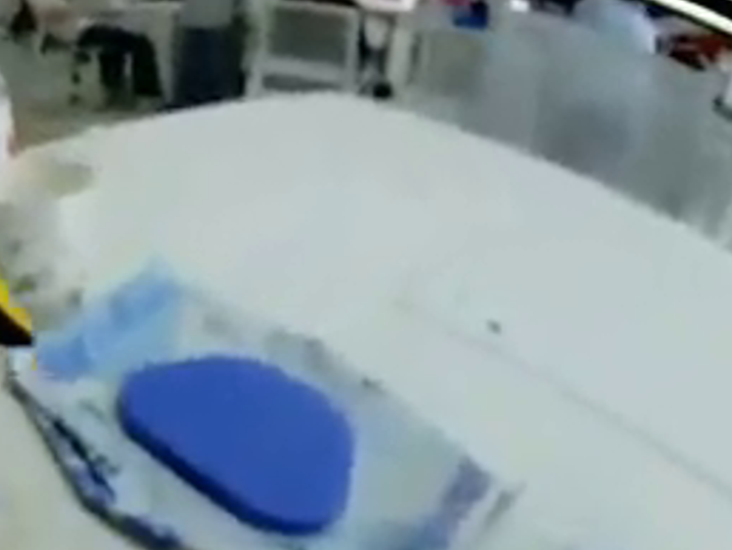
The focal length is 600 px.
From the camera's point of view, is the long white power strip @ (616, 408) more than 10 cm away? yes
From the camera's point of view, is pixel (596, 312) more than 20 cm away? yes
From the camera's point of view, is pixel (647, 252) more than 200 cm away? no
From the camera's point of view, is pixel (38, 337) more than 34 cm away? no
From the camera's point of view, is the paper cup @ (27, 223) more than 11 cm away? yes
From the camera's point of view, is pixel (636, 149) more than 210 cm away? no
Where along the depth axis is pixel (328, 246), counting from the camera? ~44.2 cm
